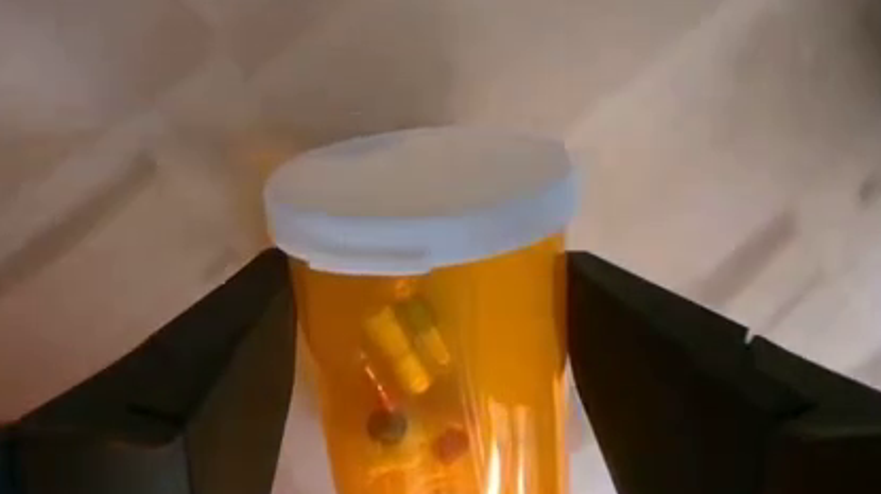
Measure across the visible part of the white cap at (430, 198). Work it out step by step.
Physical span ≈ 4.1 cm
Opposite edges: (271, 225), (576, 174)
Apparent span = √((576 - 271)² + (225 - 174)²) = 309 px
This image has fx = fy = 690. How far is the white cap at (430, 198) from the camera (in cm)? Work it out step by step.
Distance = focal length · physical span / apparent span = 690 · 4.1 / 309 = 9.2 cm
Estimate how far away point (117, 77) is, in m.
0.113
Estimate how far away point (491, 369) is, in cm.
8.7
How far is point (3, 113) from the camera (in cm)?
11.1
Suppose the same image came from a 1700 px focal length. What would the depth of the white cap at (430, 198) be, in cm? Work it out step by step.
Distance = focal length · physical span / apparent span = 1700 · 4.1 / 309 = 22.6 cm
